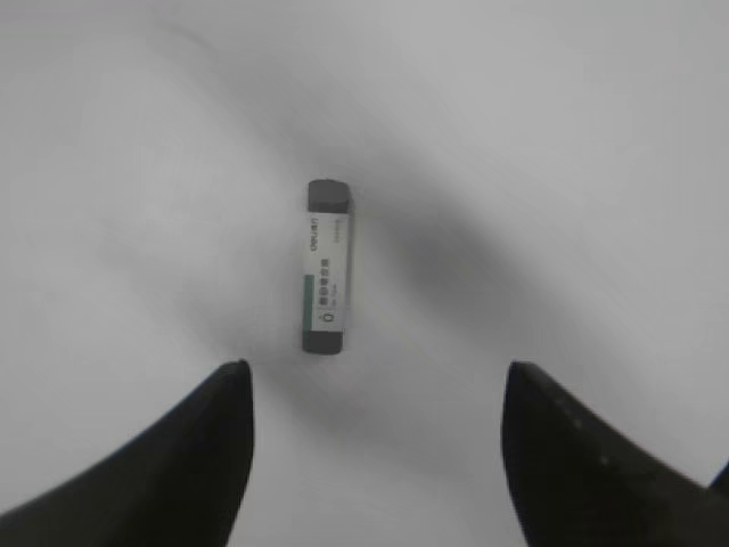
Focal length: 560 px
The surface at (385, 65) appears at a camera distance of 21.6 cm.
In the real scene, the surface at (617, 298) and the surface at (524, 508) are separated by 14.5 cm, point to point.
Of the surface at (524, 508) and the surface at (235, 302), the one nearer the lens is the surface at (524, 508).
The surface at (180, 149) has a depth from the camera of 20.9 cm.
The photo places the surface at (697, 99) at a depth of 22.9 cm.
The distance from the camera to the surface at (58, 214) is 20.5 cm.
The camera is separated from the surface at (617, 298) by 22.8 cm.
